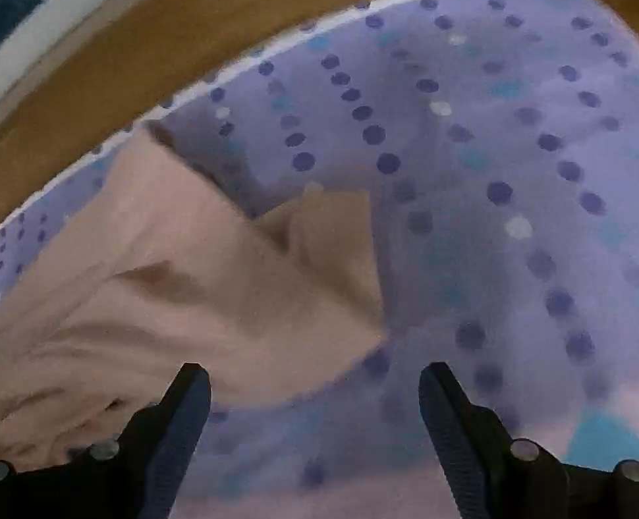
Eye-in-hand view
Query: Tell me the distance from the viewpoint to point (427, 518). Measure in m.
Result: 0.124
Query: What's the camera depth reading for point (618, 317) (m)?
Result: 0.125
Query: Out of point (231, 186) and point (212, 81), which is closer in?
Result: point (231, 186)
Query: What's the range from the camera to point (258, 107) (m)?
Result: 0.236
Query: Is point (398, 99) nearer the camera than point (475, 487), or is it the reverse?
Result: point (475, 487)
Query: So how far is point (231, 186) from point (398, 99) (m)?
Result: 0.103
